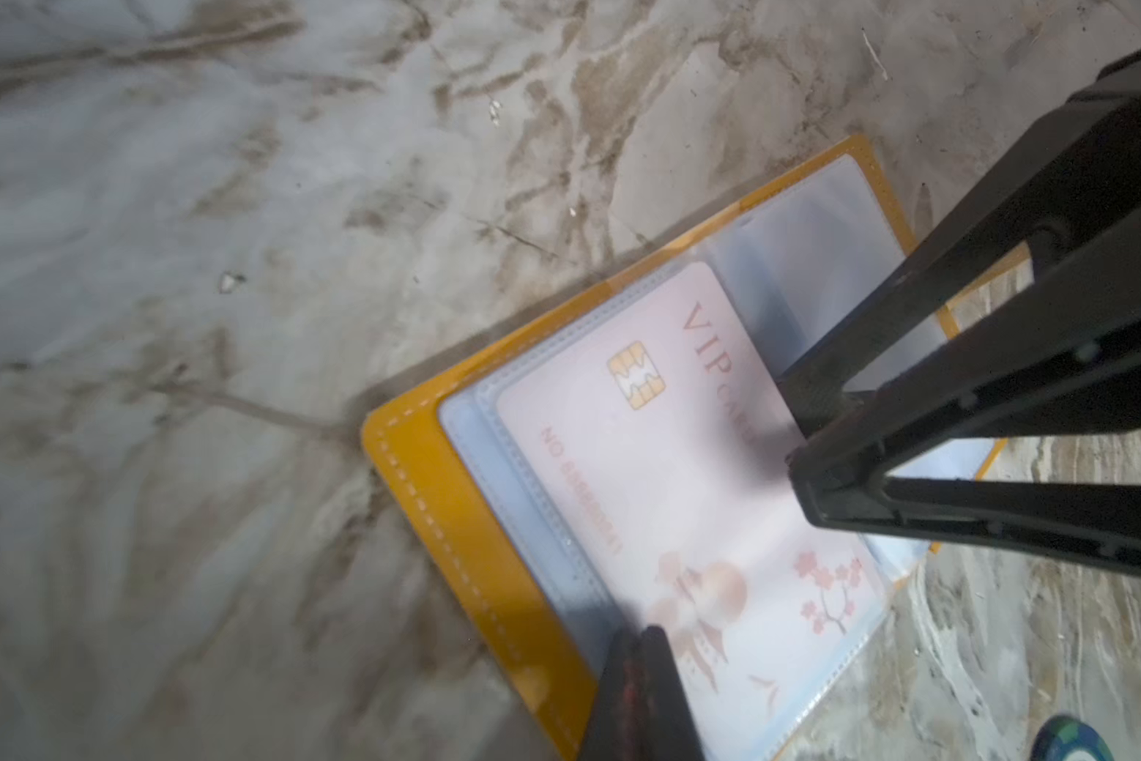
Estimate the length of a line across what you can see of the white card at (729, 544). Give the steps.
Real size ≈ 8.6 cm
Edges: (596, 328), (816, 684)
Size in the image = √((816 - 596)² + (684 - 328)²) = 418 px
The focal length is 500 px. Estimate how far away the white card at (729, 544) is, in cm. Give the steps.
Distance = focal length · real size / size in the image = 500 · 8.6 / 418 = 10.3 cm
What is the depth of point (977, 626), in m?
0.145
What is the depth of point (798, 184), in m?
0.138
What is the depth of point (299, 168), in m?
0.097
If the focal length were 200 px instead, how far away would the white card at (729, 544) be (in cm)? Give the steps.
Distance = focal length · real size / size in the image = 200 · 8.6 / 418 = 4.1 cm
